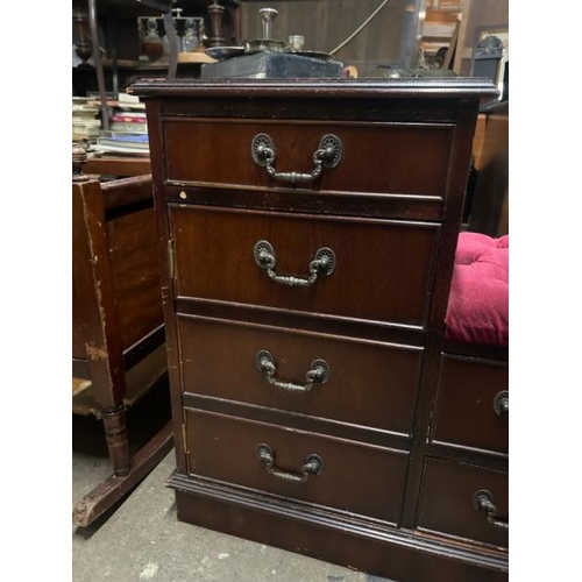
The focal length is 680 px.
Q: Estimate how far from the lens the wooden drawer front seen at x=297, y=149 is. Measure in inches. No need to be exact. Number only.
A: 33
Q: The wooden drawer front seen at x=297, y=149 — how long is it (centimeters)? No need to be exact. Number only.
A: 34
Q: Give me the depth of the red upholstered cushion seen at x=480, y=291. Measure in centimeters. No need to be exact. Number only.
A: 87
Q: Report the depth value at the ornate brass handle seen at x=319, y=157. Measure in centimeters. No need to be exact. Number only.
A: 82
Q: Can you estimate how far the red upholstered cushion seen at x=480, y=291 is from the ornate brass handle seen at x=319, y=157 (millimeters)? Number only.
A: 266
